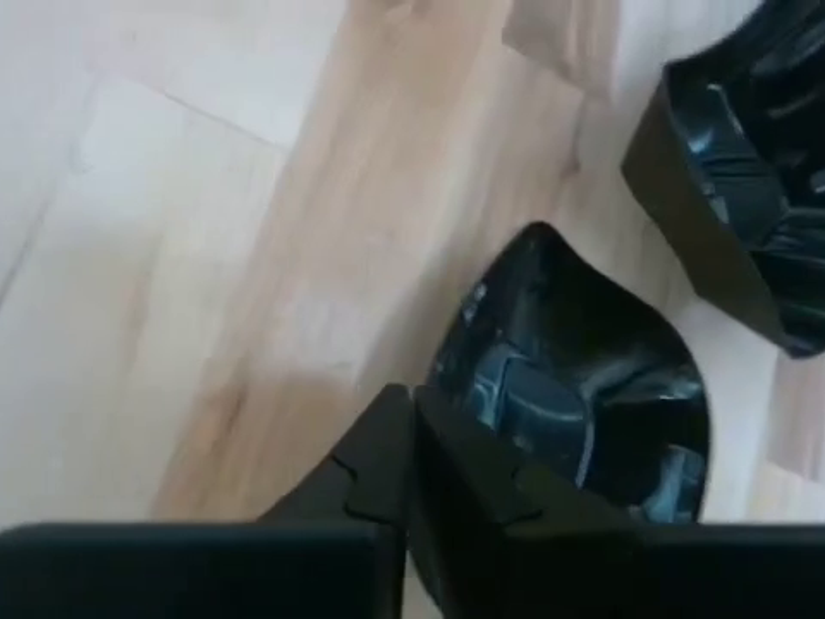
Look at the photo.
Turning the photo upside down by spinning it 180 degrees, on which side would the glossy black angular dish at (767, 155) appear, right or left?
Left
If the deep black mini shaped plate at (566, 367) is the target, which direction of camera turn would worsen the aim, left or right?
Left
